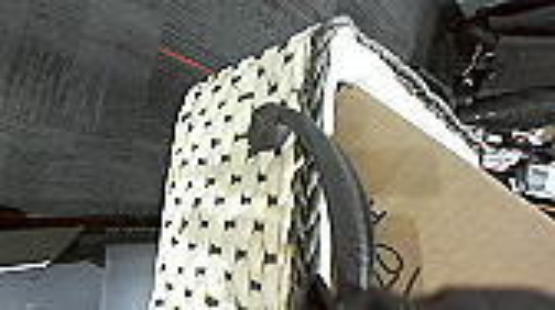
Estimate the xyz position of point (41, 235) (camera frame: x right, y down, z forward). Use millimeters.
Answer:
(-379, 119, 480)

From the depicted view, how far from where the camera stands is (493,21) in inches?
54.08

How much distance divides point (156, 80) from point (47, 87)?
0.23 metres

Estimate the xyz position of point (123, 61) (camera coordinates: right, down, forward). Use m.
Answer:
(-0.351, -0.241, 0.693)

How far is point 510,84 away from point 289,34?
38.84 inches

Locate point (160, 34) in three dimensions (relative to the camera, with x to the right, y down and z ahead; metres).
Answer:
(-0.285, -0.324, 0.742)

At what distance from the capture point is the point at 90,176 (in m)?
0.68

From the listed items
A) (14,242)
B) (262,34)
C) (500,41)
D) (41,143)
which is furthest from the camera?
(500,41)

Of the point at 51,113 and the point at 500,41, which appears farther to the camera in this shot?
the point at 500,41

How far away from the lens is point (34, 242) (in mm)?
456

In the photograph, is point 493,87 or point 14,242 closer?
point 14,242

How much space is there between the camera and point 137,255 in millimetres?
548

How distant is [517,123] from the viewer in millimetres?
1299

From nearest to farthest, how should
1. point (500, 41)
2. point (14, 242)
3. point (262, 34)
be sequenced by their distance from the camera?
point (14, 242) < point (262, 34) < point (500, 41)

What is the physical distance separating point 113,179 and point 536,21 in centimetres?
174.4

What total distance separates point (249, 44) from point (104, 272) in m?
0.74

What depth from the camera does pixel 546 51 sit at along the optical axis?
1202 mm

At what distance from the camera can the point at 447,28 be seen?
1856mm

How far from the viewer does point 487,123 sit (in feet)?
4.51

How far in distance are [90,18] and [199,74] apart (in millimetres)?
278

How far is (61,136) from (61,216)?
0.572 feet

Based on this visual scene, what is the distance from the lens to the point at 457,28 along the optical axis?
5.852ft

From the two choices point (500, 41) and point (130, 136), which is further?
point (500, 41)
